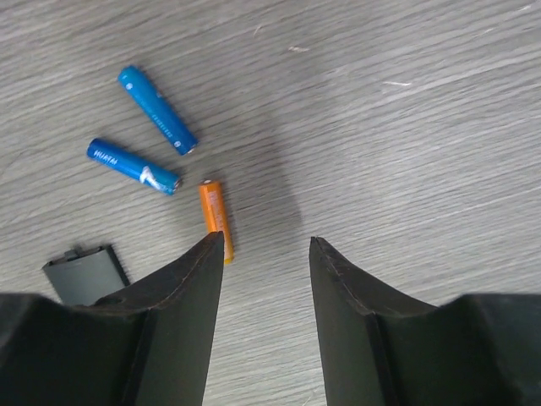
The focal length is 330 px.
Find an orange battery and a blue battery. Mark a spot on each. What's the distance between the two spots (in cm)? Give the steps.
Orange battery: at (213, 205), depth ≈ 15.7 cm
Blue battery: at (132, 79), depth ≈ 13.9 cm
Offset across the image ≈ 6.2 cm
Depth offset = 15.7 - 13.9 = 1.8 cm
Straight-line distance = sqrt(offset across the image^2 + depth offset^2) = sqrt(6.2^2 + 1.8^2) = 6.5 cm
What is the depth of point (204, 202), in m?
0.156
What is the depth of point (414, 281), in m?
0.181
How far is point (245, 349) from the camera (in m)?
0.194
